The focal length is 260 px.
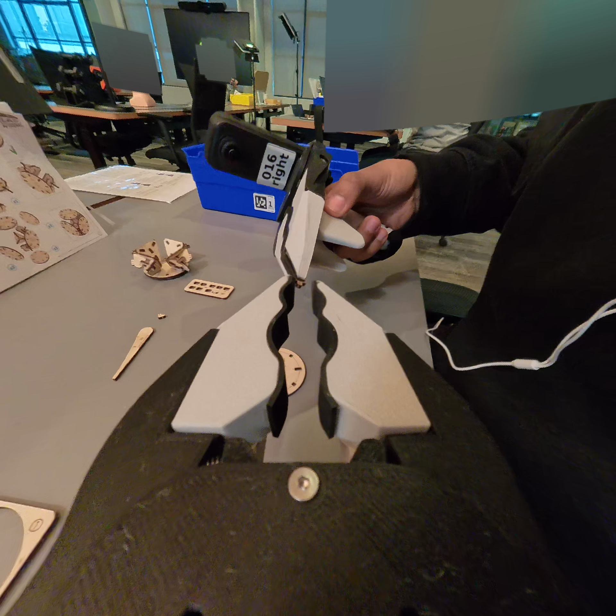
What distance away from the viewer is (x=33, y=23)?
4943 millimetres

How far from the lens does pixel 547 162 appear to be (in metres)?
0.192

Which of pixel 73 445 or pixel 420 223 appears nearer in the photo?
pixel 73 445

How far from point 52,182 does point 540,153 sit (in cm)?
56.2

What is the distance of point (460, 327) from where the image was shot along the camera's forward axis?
0.257 m

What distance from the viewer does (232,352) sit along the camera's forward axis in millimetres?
86

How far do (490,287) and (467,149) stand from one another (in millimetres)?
153

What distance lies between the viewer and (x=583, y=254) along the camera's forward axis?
0.154 m

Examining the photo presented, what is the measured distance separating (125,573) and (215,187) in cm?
52.5

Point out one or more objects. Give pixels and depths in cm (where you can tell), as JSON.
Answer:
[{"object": "grey table", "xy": [100, 333], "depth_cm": 24.7}, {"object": "tiny wooden peg", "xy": [300, 283]}]

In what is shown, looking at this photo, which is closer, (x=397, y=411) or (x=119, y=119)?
(x=397, y=411)

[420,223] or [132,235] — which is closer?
[420,223]

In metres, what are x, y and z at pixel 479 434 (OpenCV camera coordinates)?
(0.042, 0.031, 0.063)

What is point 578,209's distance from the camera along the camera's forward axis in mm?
162

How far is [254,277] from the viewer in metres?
0.340

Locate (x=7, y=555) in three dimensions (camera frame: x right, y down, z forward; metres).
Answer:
(-0.151, 0.124, 0.130)

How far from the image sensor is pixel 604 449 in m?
0.128

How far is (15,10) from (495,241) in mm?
9010
